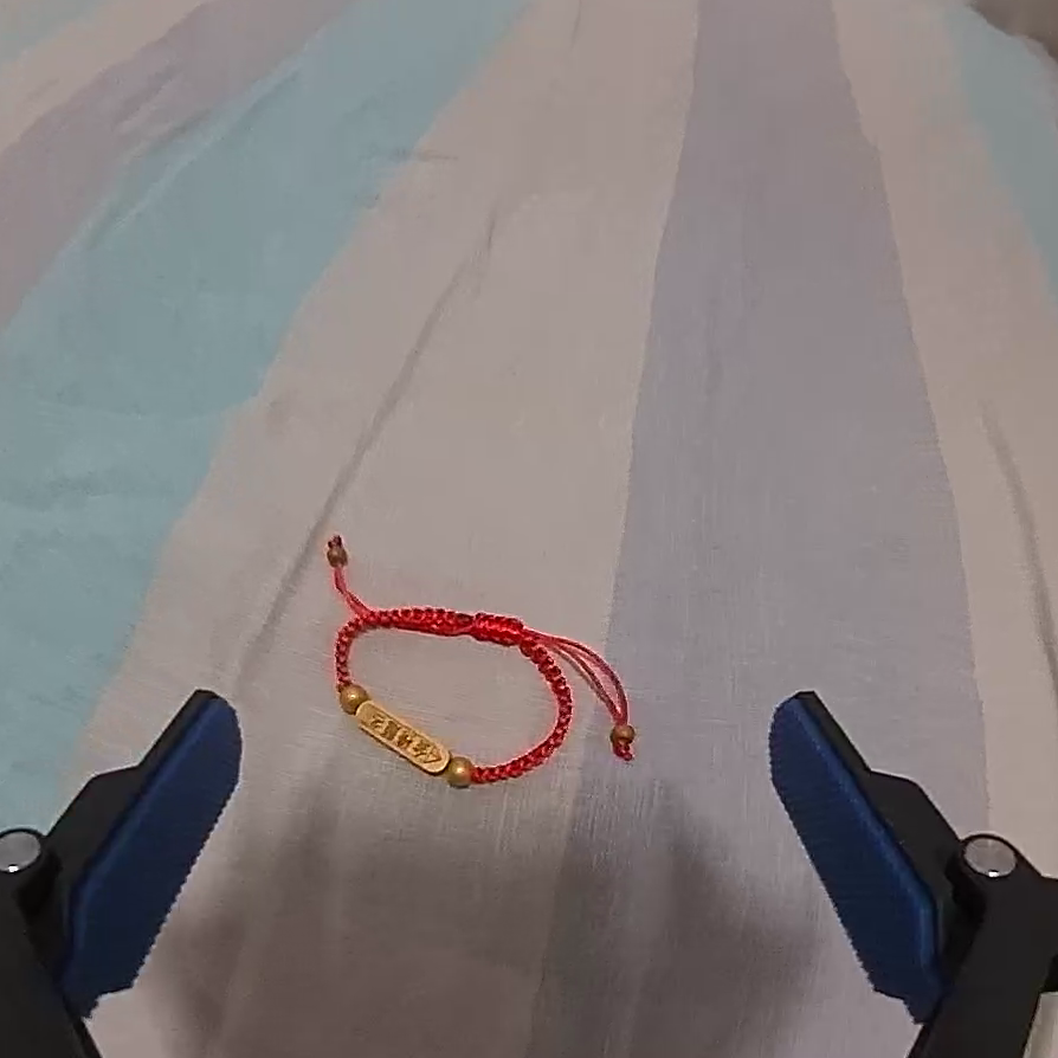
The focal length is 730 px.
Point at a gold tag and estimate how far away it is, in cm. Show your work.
Position in the image: (404, 739)
Edge pixels: (357, 710), (447, 767)
Apparent size = √((447 - 357)² + (767 - 710)²) = 107 px
Real size ≈ 3.0 cm
Depth = focal length · real size / apparent size = 730 · 3.0 / 107 = 20.5 cm
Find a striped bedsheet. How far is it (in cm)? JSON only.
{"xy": [692, 301], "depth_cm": 32.3}
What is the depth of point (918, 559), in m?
0.250
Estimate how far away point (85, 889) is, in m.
0.063
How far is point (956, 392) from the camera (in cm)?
31.0
